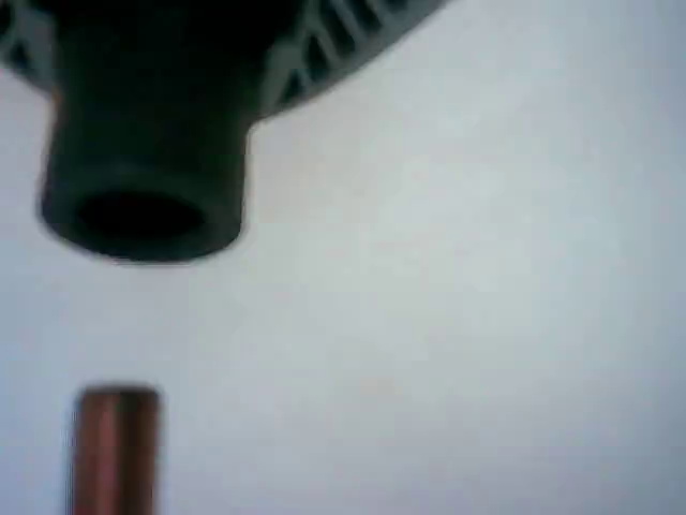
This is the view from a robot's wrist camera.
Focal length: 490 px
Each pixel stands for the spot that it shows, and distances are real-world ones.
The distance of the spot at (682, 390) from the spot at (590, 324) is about 49 mm.
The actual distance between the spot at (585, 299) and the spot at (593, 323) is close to 12 mm.
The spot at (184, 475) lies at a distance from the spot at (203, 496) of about 11 mm.
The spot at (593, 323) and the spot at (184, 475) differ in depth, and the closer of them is the spot at (184, 475).
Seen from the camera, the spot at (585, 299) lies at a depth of 234 mm.
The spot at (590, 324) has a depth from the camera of 233 mm.
